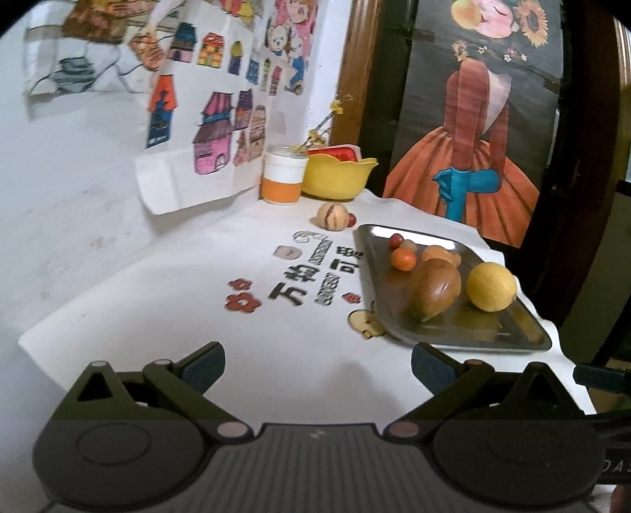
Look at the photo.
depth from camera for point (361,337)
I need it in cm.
Its depth is about 23.4 cm.
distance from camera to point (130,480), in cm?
The camera is 3.7 cm from point (130,480).
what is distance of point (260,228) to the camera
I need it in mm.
That's 416 mm.
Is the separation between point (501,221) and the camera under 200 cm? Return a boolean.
True
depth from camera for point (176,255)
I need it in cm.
About 29.7 cm.
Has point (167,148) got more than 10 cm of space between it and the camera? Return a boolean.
True
